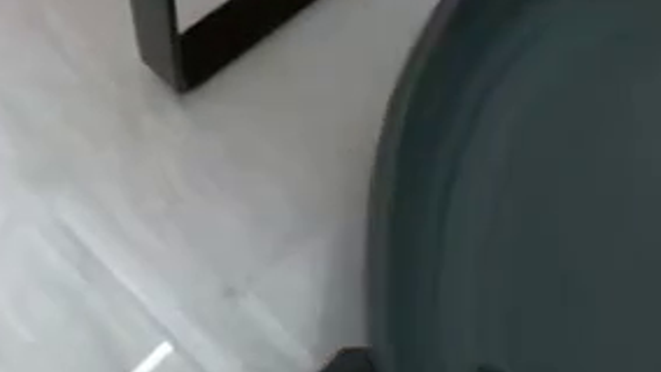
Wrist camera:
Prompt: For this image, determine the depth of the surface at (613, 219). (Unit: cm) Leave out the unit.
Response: 14

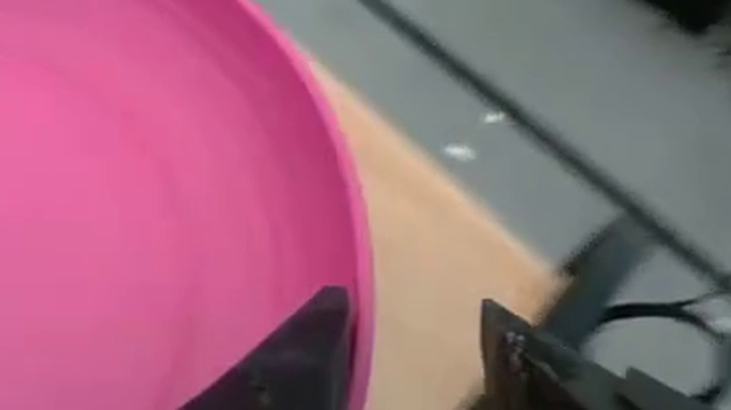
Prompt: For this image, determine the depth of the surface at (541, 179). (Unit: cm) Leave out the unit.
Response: 162

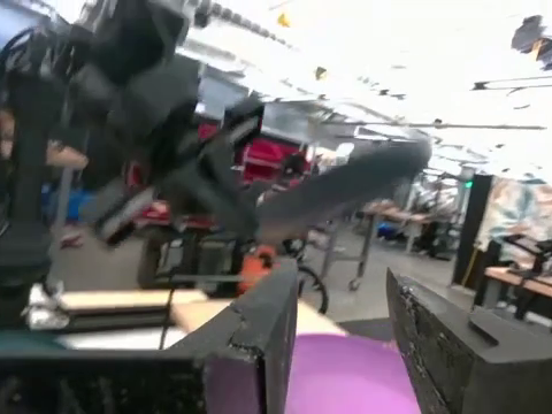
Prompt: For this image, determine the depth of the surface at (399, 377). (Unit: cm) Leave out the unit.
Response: 35

